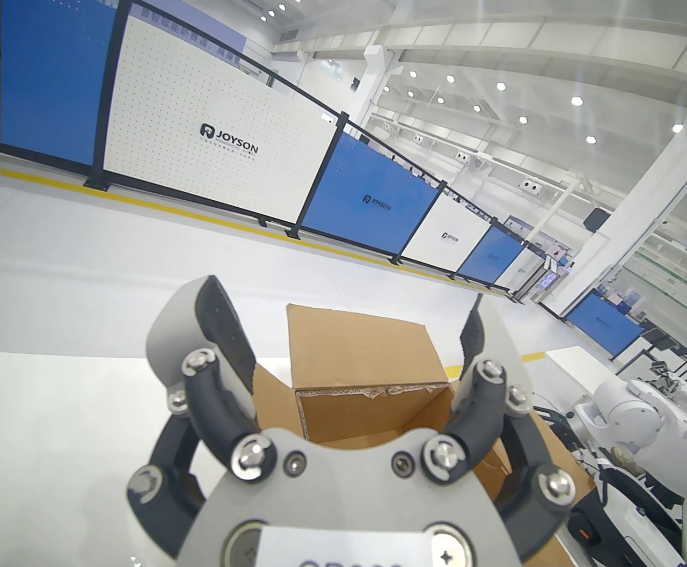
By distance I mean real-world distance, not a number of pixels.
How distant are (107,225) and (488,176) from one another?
9.24m

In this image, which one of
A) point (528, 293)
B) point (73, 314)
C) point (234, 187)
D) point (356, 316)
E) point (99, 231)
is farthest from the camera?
point (528, 293)

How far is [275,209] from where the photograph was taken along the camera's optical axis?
90.85 inches

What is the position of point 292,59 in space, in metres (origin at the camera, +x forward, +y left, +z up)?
(8.189, 1.948, 7.474)

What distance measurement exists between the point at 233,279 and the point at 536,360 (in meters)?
3.47

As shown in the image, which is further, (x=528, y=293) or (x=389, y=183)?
(x=528, y=293)

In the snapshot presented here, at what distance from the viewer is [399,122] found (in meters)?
8.50

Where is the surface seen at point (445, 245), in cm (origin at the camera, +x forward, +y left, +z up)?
(360.6, -134.7, 53.3)

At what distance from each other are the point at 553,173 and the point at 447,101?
13.234 feet

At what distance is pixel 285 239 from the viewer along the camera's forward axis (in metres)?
2.40

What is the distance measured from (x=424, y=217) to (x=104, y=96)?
9.634ft

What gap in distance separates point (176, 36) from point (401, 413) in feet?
7.17

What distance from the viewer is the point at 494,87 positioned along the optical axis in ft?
22.77

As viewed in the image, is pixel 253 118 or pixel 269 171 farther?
pixel 269 171

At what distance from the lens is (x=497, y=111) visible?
24.336ft

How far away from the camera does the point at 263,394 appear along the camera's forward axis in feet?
0.86

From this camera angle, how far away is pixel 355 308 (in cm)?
202.8

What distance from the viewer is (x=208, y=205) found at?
2.06m

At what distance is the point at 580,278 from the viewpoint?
5725 mm

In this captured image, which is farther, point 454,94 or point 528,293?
point 454,94

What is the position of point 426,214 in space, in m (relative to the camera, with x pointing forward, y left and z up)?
(3.084, -0.920, 0.831)

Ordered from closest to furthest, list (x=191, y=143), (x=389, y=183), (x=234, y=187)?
(x=191, y=143)
(x=234, y=187)
(x=389, y=183)

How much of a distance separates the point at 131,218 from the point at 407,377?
6.401 feet
